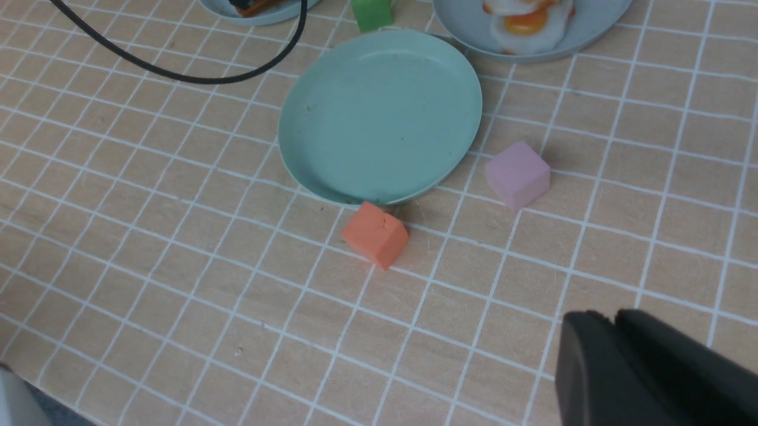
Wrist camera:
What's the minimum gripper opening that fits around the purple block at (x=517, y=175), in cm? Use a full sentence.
Width-wise, the purple block at (x=517, y=175) comes in at 4.3 cm.
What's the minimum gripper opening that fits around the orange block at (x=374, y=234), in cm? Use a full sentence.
The real-world width of the orange block at (x=374, y=234) is close to 4.6 cm.
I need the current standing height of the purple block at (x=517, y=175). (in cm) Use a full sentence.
In this pose, the height of the purple block at (x=517, y=175) is 3.5 cm.
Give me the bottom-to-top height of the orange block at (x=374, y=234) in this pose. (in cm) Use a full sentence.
As it sits, the orange block at (x=374, y=234) is 3.4 cm tall.
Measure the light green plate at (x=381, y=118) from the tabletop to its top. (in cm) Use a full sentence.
As it sits, the light green plate at (x=381, y=118) is 1.5 cm tall.
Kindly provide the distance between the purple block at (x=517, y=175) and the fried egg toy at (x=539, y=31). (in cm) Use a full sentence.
A straight line from the purple block at (x=517, y=175) to the fried egg toy at (x=539, y=31) would be 16.4 cm long.
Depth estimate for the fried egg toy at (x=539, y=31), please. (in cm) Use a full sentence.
Looking through the camera, the fried egg toy at (x=539, y=31) is about 48.6 cm away.
